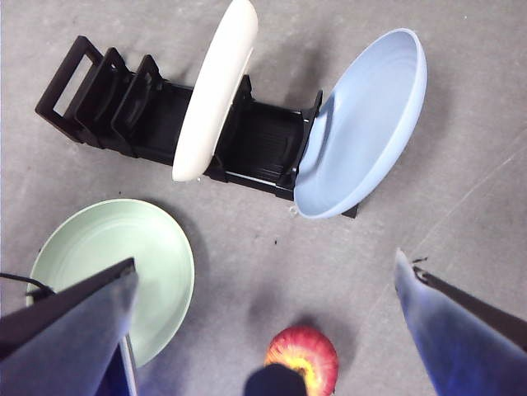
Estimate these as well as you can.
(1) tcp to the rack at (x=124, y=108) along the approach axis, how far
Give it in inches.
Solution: 13.4
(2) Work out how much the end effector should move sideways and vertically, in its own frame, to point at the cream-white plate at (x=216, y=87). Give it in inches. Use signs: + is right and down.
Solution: [-1.7, -1.8]
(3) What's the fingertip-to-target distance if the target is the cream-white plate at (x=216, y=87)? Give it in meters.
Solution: 0.207
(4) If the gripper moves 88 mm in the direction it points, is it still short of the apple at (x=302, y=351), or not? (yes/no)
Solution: Yes
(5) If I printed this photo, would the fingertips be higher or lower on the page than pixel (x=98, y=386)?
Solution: Higher
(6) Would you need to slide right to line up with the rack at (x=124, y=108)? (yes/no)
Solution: No
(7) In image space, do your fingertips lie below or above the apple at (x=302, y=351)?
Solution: Above
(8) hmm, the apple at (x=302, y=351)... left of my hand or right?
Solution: right
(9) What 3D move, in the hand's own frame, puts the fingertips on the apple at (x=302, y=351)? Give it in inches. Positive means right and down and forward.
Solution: [1.2, 7.1, 5.8]
